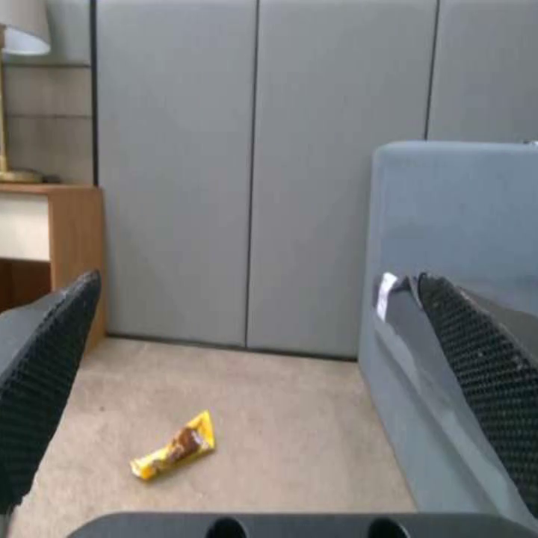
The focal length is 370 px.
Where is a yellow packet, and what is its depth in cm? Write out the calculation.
Location: (174, 447)
Opposite edges: (140, 479), (214, 426)
Size in pixels = sqrt((214 - 140)^2 + (479 - 426)^2) = 91 px
Real size: about 19.5 cm
Depth = focal length * real size / size in pixels = 370 * 19.5 / 91 = 79.3 cm
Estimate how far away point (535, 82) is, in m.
1.080
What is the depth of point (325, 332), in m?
1.327
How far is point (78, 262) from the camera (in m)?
1.205
